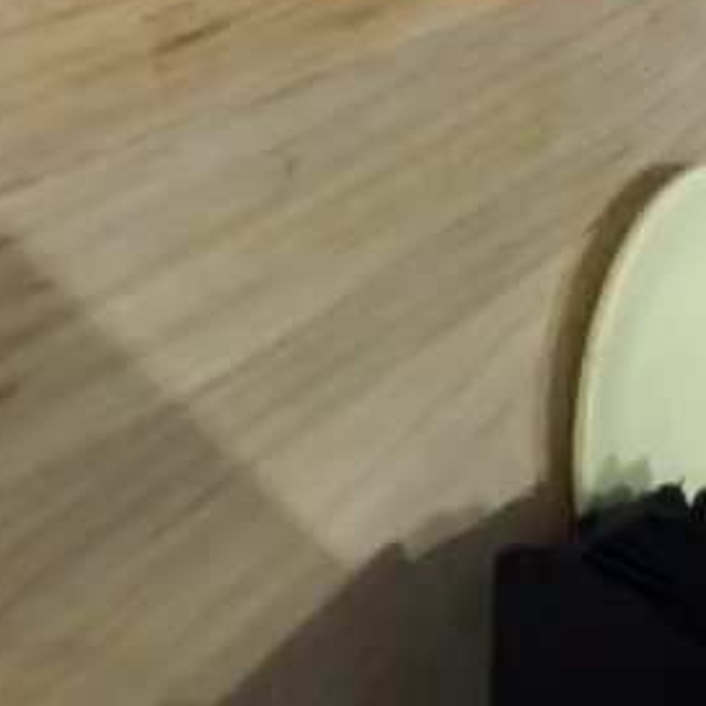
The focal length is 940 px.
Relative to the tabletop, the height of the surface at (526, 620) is four centimetres.
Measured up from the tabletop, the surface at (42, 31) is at zero centimetres.
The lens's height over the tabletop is eleven centimetres.
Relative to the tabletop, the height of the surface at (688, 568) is five centimetres.
